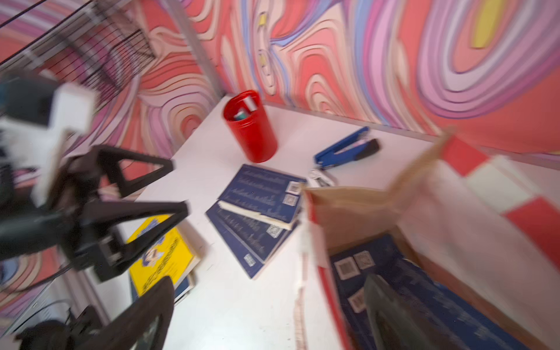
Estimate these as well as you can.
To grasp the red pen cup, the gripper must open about 9.5 cm.
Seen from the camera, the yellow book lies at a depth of 45.7 cm.
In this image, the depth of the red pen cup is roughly 49.2 cm.
